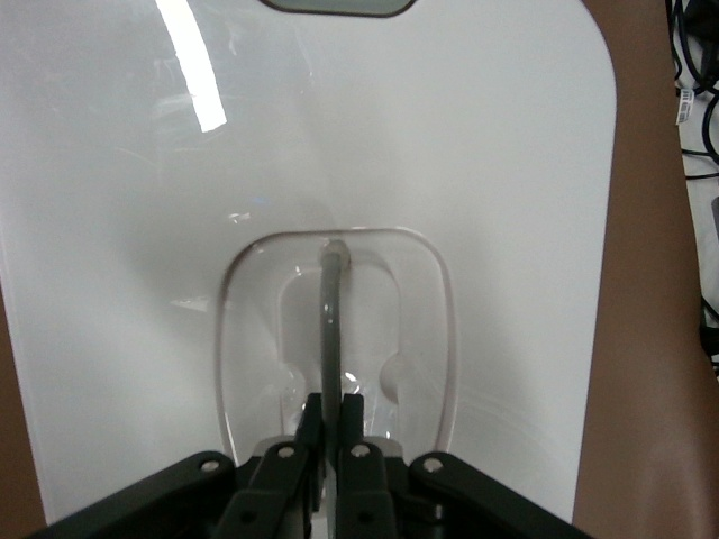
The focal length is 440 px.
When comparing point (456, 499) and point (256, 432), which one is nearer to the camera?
point (456, 499)

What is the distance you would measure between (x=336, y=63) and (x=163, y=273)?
0.192 meters

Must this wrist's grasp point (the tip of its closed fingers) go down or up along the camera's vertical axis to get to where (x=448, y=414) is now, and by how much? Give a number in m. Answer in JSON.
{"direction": "down", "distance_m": 0.060}

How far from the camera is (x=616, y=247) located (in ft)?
1.405

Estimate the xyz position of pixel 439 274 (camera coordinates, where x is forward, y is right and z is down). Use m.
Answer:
(0.352, 0.062, 0.000)

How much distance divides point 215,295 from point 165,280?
0.164 ft

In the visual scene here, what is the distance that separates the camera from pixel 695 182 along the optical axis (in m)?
0.430

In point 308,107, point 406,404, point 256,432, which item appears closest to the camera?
point 256,432

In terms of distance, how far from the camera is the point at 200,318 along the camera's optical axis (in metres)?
0.316

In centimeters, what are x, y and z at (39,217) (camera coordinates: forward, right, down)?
(28.7, -21.5, -3.8)

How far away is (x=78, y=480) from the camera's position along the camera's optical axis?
1.117 feet

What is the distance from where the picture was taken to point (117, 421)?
0.325 m

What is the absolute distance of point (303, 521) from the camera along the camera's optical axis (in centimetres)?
11.5

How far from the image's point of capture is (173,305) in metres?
0.315

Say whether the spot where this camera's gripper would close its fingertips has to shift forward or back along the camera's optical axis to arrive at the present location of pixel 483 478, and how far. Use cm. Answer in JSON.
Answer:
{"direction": "back", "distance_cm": 5.8}

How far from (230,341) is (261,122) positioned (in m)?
0.150

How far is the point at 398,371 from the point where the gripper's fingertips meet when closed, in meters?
0.179

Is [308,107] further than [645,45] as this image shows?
No

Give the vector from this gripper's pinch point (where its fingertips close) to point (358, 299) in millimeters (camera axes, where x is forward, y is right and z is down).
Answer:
(168, 7, -43)

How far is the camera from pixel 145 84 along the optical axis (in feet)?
0.951

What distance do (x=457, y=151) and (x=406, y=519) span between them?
28.9cm

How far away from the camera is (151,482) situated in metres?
0.104

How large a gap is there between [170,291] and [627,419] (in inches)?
19.13

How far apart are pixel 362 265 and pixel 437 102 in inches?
5.31

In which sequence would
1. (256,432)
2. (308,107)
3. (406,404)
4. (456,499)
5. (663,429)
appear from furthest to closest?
(663,429) > (406,404) > (308,107) > (256,432) > (456,499)

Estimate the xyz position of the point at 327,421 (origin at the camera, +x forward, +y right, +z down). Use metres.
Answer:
(0.151, -0.012, 0.051)

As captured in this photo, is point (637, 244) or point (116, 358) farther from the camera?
point (637, 244)
